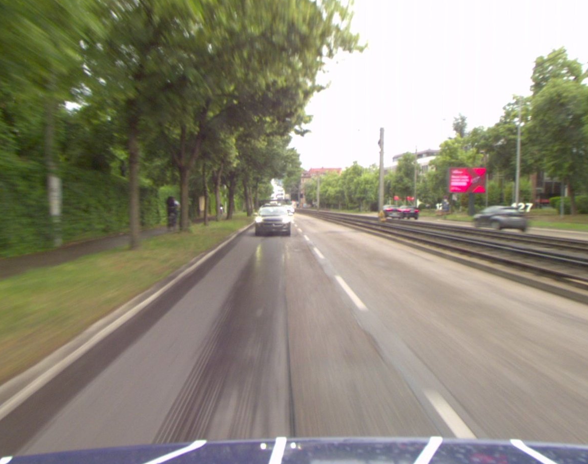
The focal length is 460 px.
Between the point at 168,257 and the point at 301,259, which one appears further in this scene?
the point at 301,259

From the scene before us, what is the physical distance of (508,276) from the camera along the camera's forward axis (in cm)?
894

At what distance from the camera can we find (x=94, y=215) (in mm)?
17071

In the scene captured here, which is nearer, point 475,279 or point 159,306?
point 159,306

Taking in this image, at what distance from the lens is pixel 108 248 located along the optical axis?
14.5 metres

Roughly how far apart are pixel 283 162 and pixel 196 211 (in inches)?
385

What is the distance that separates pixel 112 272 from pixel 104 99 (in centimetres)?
357

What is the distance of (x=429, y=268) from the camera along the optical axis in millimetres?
10927

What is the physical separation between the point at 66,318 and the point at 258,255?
28.7ft

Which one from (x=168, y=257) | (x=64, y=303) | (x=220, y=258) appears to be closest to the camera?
(x=64, y=303)

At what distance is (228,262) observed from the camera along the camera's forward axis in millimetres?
12924

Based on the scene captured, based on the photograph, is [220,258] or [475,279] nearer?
[475,279]

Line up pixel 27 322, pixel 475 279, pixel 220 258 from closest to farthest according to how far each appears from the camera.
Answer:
pixel 27 322 < pixel 475 279 < pixel 220 258

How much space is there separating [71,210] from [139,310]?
960 cm

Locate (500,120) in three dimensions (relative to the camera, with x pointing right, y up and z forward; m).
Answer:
(21.47, 11.77, 48.10)

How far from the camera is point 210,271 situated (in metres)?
11.4

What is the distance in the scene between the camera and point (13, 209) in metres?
11.3

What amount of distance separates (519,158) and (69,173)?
42.5m

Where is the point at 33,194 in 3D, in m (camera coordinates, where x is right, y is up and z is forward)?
(-7.10, 1.03, 12.19)

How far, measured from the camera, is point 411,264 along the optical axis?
454 inches

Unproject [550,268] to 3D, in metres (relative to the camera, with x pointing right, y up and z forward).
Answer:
(6.16, -0.86, 11.30)

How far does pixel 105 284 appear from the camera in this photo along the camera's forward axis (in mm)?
8036

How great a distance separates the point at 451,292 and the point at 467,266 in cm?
291
